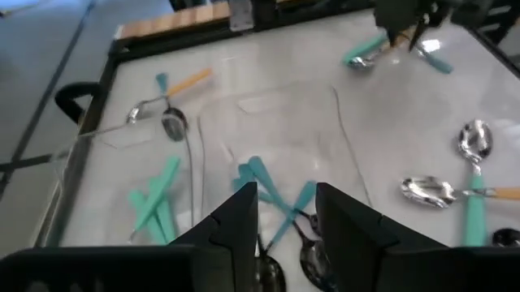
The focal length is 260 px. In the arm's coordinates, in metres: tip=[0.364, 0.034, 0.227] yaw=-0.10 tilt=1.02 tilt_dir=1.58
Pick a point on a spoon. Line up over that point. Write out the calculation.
Spoon: at (475, 139)
Where the gripper would land: (307, 289)
Gap right in the picture: about 0.233 m
Gap up in the picture: about 0.165 m
Picture right, in the arm's axes = (cos(yaw), sin(yaw)) = (cos(-0.10), sin(-0.10)) = (0.995, -0.100)
Picture up, in the arm's axes = (-sin(yaw), cos(yaw)) = (0.100, 0.995)
Move = gap right * picture right + gap up * picture up = 0.233 * (0.995, -0.100) + 0.165 * (0.100, 0.995) = (0.248, 0.141) m
Target = tip + move = (0.364, 0.034) + (0.248, 0.141) = (0.612, 0.175) m
Length of the move = sqrt(0.248^2 + 0.141^2) = 0.285 m
Lined up to begin with (within 0.02 m)? 0.285 >= 0.02, so no
